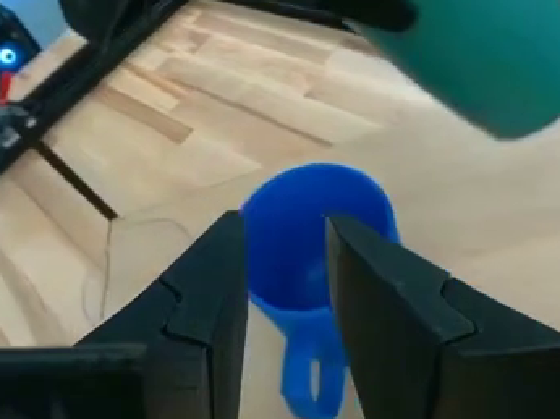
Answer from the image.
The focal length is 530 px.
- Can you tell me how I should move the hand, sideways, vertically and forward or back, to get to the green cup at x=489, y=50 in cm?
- 8.7cm right, then 1.6cm up, then 11.7cm forward
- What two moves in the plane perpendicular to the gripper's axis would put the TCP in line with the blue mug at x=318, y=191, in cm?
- 2.7cm right, then 7.3cm down
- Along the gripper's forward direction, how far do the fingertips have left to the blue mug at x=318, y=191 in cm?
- 17.0cm
